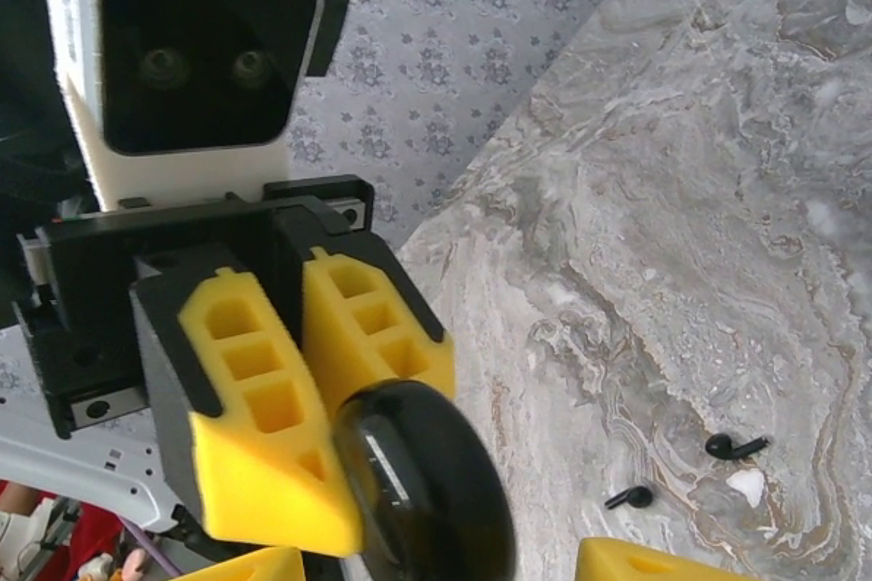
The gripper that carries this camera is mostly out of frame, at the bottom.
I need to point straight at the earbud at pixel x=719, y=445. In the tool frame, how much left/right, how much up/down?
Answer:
Right by 6.4 in; down by 4.7 in.
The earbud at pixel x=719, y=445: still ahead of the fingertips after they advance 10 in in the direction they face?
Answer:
No.
